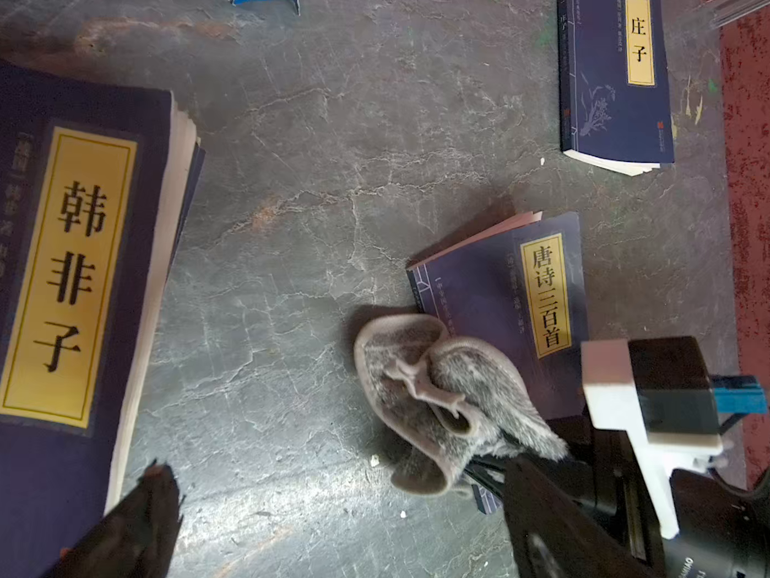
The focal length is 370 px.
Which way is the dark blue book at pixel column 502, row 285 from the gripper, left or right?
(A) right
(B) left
A

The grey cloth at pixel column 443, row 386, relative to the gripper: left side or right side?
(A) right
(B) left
A

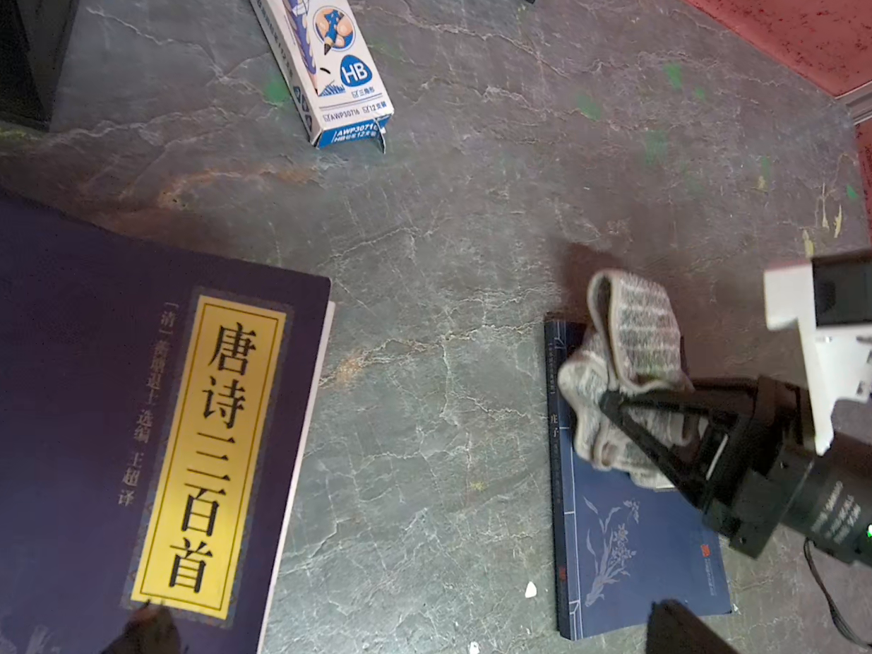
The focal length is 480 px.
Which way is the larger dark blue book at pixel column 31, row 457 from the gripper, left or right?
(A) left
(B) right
A

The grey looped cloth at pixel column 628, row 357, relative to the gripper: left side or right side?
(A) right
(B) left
A

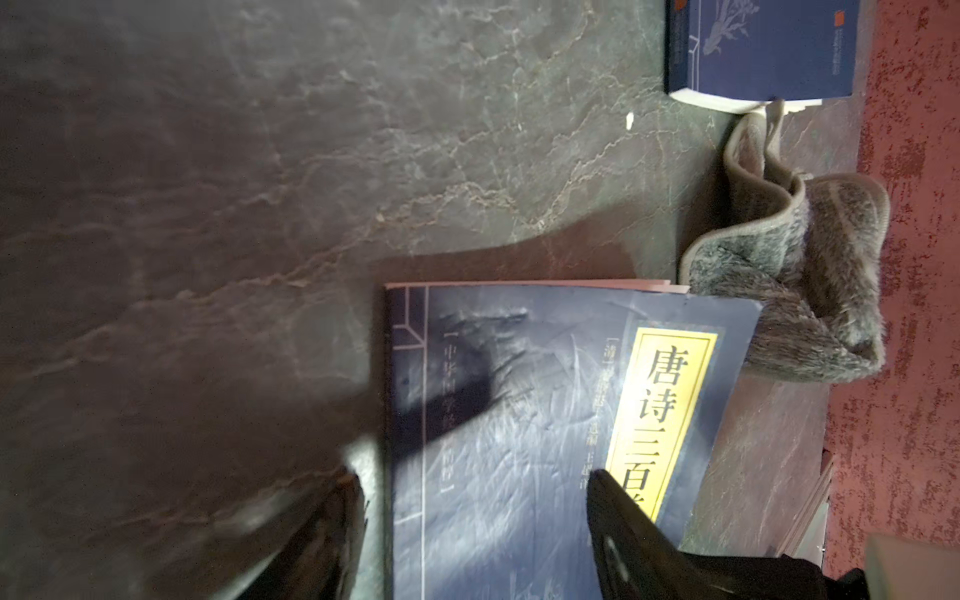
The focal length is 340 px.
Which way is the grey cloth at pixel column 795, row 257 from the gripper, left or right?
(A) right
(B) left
A

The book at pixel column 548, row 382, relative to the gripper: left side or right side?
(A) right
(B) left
A

